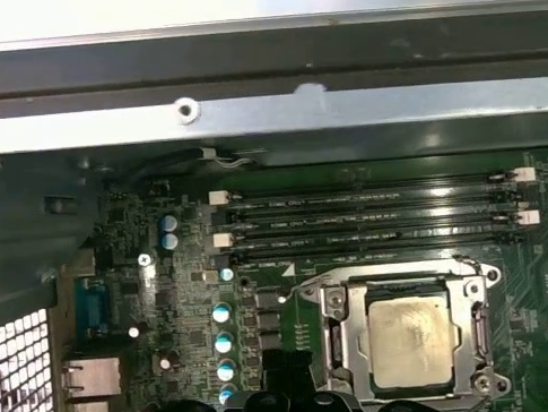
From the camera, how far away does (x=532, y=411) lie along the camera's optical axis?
0.764 feet

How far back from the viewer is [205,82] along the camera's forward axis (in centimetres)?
8.1

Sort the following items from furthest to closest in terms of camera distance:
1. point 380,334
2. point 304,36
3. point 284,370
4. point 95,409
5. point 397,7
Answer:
point 397,7
point 380,334
point 95,409
point 284,370
point 304,36

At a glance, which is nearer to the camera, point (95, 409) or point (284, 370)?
point (284, 370)

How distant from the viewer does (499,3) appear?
0.866ft

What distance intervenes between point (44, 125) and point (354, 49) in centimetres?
5.8

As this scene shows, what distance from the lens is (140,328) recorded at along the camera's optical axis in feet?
0.74

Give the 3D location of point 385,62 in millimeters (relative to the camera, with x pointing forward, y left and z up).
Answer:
(81, -20, 26)

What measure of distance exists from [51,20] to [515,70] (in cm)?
25.8

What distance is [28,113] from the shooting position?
0.08m

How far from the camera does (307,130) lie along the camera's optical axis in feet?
0.27

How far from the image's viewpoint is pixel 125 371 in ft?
0.69

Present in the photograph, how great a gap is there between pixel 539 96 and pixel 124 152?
0.419 ft

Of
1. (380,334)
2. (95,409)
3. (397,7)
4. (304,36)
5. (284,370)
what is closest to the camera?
(304,36)

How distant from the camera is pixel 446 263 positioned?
0.756ft

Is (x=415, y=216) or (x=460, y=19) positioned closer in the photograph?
(x=460, y=19)

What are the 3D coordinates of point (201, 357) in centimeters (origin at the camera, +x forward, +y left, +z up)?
(22.7, 3.7, -7.6)

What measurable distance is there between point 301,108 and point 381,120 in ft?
0.05

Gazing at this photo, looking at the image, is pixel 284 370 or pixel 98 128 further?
pixel 284 370

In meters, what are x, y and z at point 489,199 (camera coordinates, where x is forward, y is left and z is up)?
(0.230, -0.109, 0.003)

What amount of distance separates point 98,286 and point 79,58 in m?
0.17

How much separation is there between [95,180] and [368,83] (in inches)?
5.16

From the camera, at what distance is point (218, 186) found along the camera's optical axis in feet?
0.75
